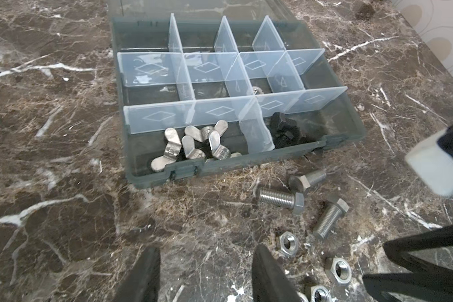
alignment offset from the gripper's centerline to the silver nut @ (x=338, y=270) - 15.1 centimetres right; 15.9 centimetres down
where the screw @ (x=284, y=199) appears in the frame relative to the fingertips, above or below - above
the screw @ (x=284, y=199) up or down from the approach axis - down
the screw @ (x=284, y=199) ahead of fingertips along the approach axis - 13.6 centimetres
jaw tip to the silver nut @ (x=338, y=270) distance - 24.0 centimetres
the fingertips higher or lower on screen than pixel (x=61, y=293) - higher
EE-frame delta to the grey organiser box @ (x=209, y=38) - 0.6 centimetres right; 5.2 centimetres up; 29.9 centimetres forward
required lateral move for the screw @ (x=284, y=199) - right
